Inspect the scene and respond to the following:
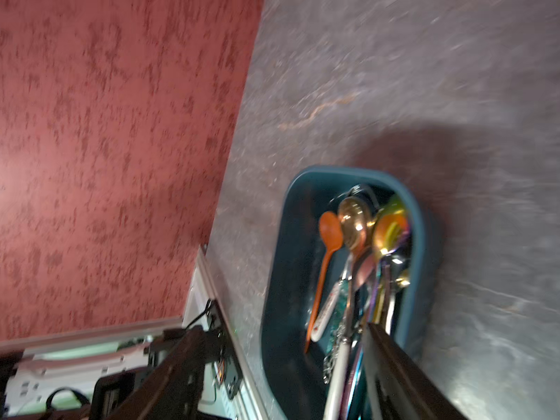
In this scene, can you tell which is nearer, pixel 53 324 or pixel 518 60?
pixel 518 60

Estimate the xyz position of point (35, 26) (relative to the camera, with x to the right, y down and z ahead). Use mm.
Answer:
(-439, -307, 422)

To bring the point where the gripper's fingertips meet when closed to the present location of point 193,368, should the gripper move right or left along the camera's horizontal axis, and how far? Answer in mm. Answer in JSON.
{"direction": "left", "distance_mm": 28}

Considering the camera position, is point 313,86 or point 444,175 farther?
point 313,86

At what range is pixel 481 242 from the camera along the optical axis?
0.577 feet

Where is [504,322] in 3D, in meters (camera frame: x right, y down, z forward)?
(0.156, 0.072, 0.163)

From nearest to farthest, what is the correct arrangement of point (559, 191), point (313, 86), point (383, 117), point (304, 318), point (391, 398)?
point (391, 398) < point (559, 191) < point (383, 117) < point (304, 318) < point (313, 86)

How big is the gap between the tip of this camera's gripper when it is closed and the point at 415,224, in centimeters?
11.1

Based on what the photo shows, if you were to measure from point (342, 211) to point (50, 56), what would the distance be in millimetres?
603

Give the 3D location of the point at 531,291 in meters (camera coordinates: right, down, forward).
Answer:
(0.165, 0.050, 0.153)

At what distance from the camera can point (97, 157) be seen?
0.549 meters

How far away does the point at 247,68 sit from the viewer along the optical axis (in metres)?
0.618

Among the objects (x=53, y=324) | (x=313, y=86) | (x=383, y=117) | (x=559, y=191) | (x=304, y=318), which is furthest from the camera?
(x=53, y=324)

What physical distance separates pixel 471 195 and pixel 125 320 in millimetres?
928

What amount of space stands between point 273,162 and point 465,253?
0.317 meters

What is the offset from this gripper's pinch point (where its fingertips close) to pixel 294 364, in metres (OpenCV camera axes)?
(0.017, 0.131, 0.203)

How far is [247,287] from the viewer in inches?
18.73

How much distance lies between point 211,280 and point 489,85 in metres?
0.646

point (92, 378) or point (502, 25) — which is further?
point (92, 378)

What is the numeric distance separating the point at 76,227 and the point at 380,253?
2.318 feet

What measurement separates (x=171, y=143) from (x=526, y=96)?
2.105ft

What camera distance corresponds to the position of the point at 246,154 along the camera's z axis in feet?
1.753

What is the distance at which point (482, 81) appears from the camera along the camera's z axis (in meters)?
0.182

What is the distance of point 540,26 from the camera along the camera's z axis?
0.157 m

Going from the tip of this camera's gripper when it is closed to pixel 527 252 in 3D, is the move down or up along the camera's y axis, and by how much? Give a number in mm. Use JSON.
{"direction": "up", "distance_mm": 22}

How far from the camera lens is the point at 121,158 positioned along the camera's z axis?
0.572 m

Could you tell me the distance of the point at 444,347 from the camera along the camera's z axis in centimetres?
19.1
